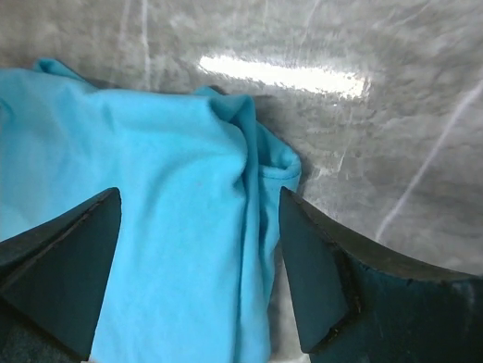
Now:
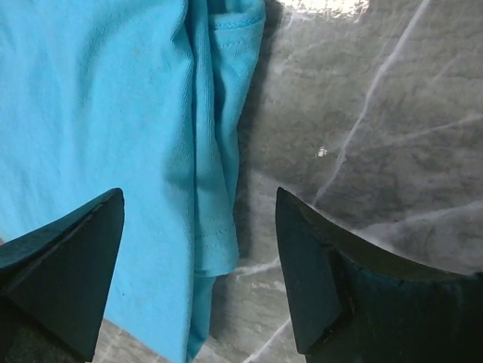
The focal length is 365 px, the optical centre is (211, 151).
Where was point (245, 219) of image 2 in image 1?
[277, 320]
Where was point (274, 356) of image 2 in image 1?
out of view
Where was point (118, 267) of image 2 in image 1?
[162, 354]
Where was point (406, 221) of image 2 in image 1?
hidden
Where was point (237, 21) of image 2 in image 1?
[281, 175]
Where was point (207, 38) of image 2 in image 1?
[257, 182]
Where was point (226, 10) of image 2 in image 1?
[271, 163]
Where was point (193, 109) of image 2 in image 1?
[243, 234]
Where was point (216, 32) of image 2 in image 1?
[263, 179]
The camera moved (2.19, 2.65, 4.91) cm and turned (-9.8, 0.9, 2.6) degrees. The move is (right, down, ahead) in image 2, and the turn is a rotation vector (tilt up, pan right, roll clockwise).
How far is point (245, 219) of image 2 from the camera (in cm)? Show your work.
Match in image 1: (277, 320)
Lens distortion: small
Without the rotation = (277, 320) rotated by (9.8, -0.9, -2.6) degrees = (273, 246)
Shift in x = 273 - 245 = 28 px
Pixels from centre = 273 - 211 = 62 px
Depth = (focal length · move right - pixels from centre · move ahead) / shift = (365 · 2.19 - 62 · 4.91) / 28 = (799.35 - 304.42) / 28 = 494.93 / 28 = 17.7 cm
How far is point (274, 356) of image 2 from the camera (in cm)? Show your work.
Match in image 1: out of view, so can't triangulate
Estimated depth ≈ 19.3 cm
